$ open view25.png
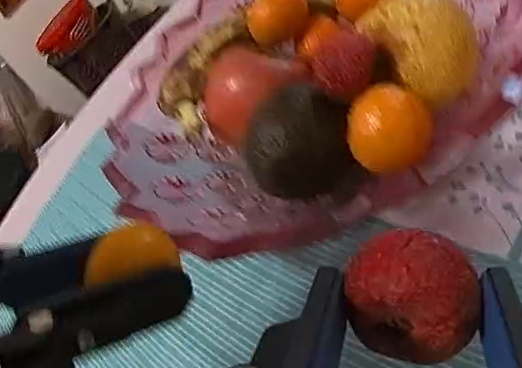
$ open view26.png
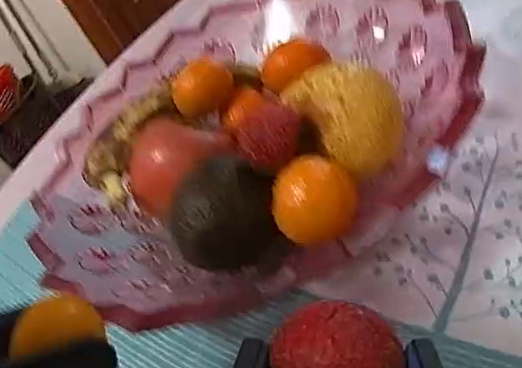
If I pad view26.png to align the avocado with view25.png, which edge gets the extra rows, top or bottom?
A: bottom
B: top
A
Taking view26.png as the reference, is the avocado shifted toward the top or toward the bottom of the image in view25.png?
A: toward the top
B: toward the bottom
A
